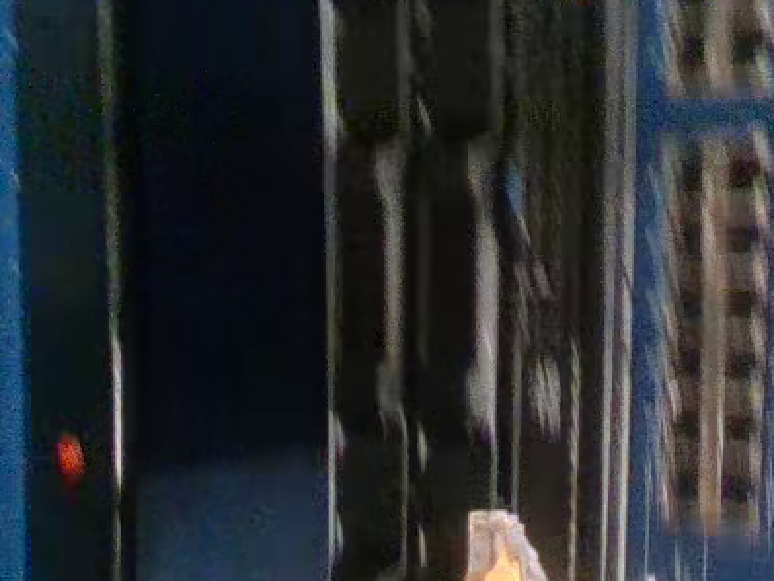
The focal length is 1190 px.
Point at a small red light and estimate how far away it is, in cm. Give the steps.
Position in the image: (73, 464)
Opposite edges: (67, 433), (73, 483)
Size in the image = √((73 - 67)² + (483 - 433)²) = 50 px
Real size ≈ 1.7 cm
Distance = focal length · real size / size in the image = 1190 · 1.7 / 50 = 40.5 cm
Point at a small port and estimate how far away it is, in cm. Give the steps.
Position in the image: (718, 176)
Opposite edges: (714, 532), (719, 137)
Size in the image = √((719 - 714)² + (532 - 137)²) = 395 px
Real size ≈ 9.4 cm
Distance = focal length · real size / size in the image = 1190 · 9.4 / 395 = 28.3 cm
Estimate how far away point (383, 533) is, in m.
0.326
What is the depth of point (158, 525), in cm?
43.2
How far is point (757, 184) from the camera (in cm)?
27.5
